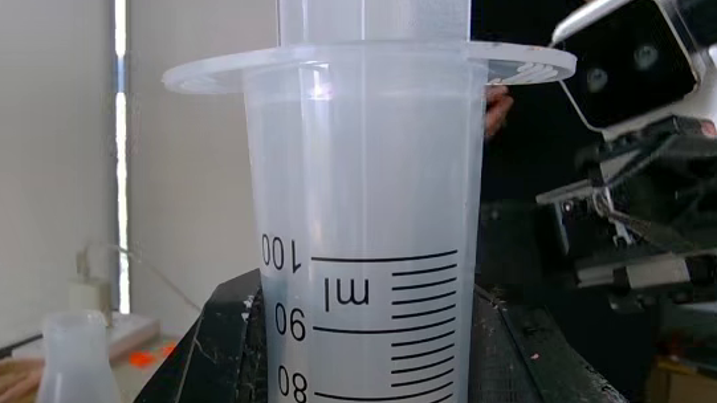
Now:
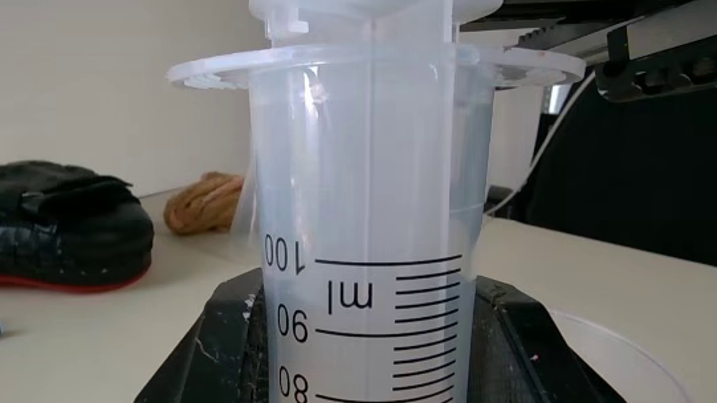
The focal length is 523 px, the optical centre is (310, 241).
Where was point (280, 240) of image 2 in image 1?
moved
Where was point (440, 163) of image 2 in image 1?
moved
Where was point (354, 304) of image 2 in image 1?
moved
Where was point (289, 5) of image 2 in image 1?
moved
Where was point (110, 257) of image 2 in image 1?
out of view
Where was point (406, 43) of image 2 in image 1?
moved
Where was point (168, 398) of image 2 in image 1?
on the gripper
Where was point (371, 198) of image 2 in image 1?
moved
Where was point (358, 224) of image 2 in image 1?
moved
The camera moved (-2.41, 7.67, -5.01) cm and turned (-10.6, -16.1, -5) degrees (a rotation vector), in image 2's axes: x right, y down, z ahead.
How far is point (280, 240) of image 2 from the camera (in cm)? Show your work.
Same point in image 1: it moved, so can't triangulate
Estimated depth: about 7.8 cm
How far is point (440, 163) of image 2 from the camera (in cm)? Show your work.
Same point in image 1: it moved, so can't triangulate
Estimated depth: about 7.2 cm
